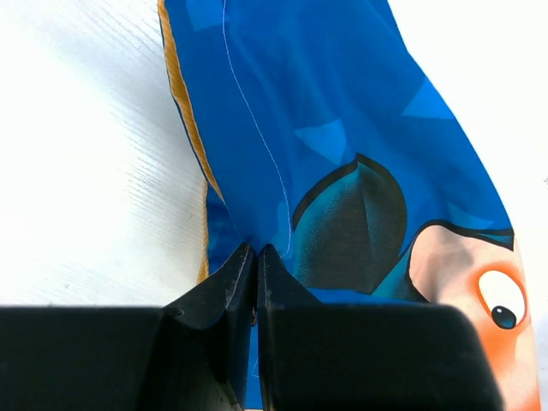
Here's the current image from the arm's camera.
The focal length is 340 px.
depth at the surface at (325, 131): 230 millimeters
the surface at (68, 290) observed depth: 243 millimeters
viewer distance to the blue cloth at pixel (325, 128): 229 millimeters
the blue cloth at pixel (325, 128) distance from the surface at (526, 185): 211 millimeters
